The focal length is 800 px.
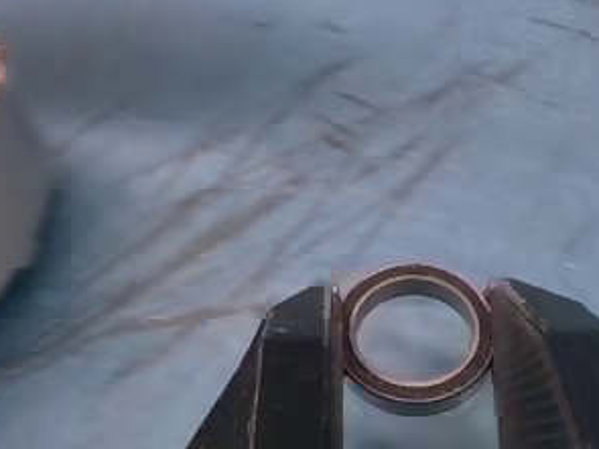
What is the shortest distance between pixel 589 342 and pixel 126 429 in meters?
0.073

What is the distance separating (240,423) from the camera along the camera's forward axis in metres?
0.074

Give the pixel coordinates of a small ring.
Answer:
(413,338)

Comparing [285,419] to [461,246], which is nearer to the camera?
[285,419]

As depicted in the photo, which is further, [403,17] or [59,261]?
[403,17]

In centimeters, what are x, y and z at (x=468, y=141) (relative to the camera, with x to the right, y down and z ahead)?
(3.3, -1.6, 15.7)

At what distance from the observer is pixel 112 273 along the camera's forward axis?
0.146m

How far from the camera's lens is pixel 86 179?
0.540 feet

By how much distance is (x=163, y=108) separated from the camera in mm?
177

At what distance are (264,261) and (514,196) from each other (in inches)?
1.85

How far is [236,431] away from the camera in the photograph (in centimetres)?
7.3

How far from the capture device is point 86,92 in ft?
0.612

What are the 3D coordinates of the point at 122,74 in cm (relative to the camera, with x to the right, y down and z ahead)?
(-4.2, -3.5, 19.0)

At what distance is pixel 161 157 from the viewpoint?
16.6cm

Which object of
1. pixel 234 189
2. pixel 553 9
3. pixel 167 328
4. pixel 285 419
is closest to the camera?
pixel 285 419

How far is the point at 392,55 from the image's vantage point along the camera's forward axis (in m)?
0.179

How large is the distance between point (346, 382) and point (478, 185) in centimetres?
5.5

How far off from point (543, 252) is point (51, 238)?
3.58 inches
